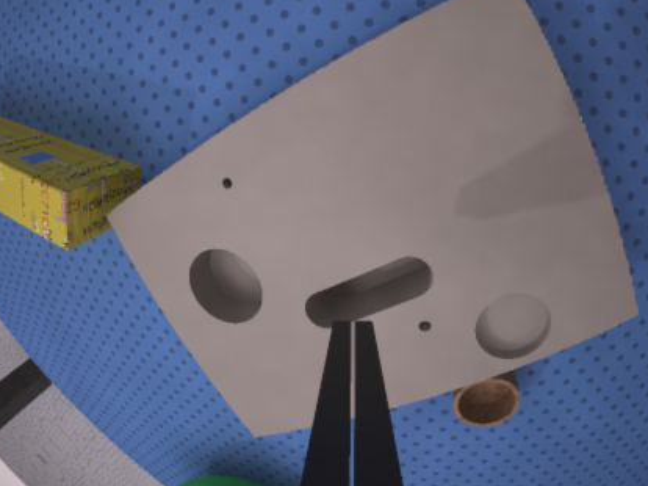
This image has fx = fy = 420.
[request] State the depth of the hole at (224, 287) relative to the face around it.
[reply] approximately 0.8 in
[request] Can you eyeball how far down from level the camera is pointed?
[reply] approximately 64°
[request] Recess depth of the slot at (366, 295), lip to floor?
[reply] approximately 1.1 in
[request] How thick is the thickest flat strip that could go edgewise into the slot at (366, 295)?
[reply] approximately 0.7 in
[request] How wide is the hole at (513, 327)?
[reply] approximately 1.3 in
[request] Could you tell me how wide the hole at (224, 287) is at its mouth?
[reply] approximately 1.5 in
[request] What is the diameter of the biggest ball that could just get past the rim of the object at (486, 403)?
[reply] approximately 1.2 in
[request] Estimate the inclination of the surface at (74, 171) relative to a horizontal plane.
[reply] approximately 90°
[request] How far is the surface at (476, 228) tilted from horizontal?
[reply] approximately 0°
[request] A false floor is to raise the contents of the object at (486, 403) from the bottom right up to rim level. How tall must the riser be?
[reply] approximately 0.6 in
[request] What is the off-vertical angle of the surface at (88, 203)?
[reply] approximately 0°
